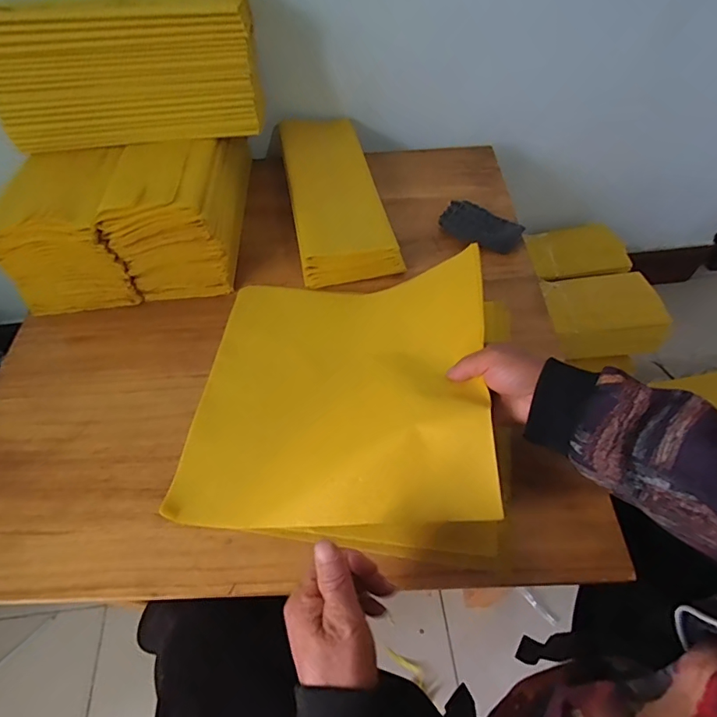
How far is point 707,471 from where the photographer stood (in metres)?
0.31

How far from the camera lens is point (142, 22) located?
0.52 meters

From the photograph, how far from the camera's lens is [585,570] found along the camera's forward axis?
0.40 m

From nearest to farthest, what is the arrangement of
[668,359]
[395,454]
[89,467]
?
[395,454], [89,467], [668,359]

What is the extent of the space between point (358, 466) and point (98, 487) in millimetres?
270

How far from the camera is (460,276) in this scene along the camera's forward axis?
1.596ft

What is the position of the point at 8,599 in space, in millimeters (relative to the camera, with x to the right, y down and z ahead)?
(-313, 216, 412)

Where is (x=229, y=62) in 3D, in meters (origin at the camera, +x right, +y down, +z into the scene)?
(-0.156, -0.358, 0.557)

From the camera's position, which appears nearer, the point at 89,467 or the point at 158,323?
the point at 89,467

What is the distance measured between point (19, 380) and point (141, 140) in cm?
33.6

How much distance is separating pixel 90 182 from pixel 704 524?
26.49 inches

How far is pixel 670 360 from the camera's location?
3.539 feet

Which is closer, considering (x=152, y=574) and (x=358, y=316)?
(x=152, y=574)

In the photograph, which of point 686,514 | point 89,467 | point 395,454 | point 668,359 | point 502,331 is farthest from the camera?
point 668,359

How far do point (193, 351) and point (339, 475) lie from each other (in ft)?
0.84

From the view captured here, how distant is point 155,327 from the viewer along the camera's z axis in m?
0.58

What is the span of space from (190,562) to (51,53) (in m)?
0.58

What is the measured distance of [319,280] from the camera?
1.917 feet

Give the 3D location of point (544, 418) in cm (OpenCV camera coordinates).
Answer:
(15.5, 5.0, 38.4)

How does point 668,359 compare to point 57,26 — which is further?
point 668,359

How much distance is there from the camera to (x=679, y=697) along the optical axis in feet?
0.84

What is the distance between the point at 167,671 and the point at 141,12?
667mm

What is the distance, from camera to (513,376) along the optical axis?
39.6 cm
